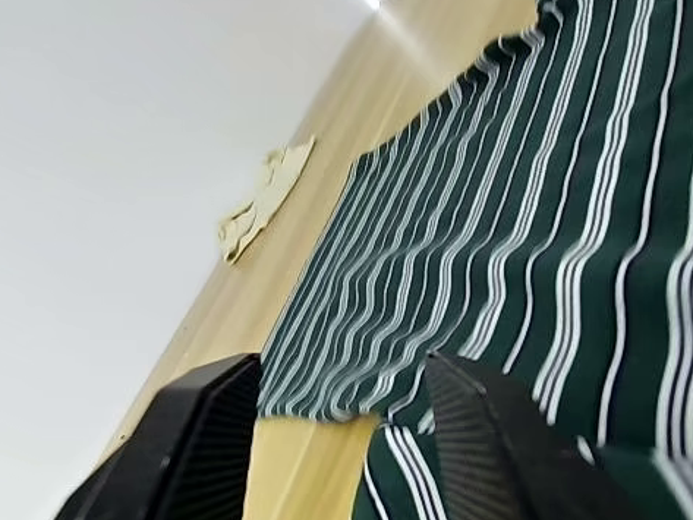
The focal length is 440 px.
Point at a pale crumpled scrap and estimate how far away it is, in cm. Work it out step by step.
Pixel: (262, 202)
Edge pixels: (223, 256), (297, 146)
Size in pixels = sqrt((297 - 223)**2 + (256 - 146)**2) = 133 px
Actual size ~ 21.5 cm
Depth = focal length * actual size / size in pixels = 440 * 21.5 / 133 = 71.1 cm
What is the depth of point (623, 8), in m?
0.229
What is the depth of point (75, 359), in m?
0.650
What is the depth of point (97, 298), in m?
0.669
